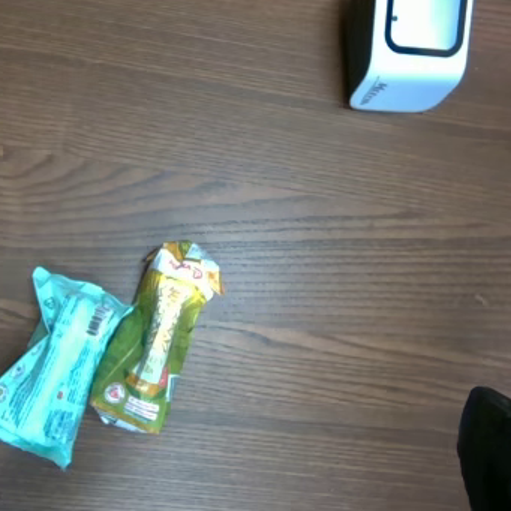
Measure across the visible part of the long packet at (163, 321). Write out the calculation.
Physical span ≈ 14.6 cm
Endpoints: (117, 426), (198, 245)
Span in pixels = √((198 − 117)² + (426 − 245)²) = 198 px
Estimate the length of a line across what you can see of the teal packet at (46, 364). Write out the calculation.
Physical span ≈ 12.1 cm
Endpoints: (13, 444), (80, 282)
Span in pixels = √((80 − 13)² + (444 − 282)²) = 175 px
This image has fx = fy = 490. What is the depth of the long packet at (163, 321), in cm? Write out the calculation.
Depth = focal length × physical span / span in pixels = 490 × 14.6 / 198 = 36.1 cm
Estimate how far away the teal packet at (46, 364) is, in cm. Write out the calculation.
Depth = focal length × physical span / span in pixels = 490 × 12.1 / 175 = 33.9 cm
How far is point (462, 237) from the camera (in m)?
0.455
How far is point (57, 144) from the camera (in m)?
0.407
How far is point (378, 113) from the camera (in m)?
0.464
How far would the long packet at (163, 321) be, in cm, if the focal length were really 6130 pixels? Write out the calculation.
Depth = focal length × physical span / span in pixels = 6130 × 14.6 / 198 = 452.0 cm
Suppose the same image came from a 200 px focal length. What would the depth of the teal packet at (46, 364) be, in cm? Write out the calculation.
Depth = focal length × physical span / span in pixels = 200 × 12.1 / 175 = 13.8 cm
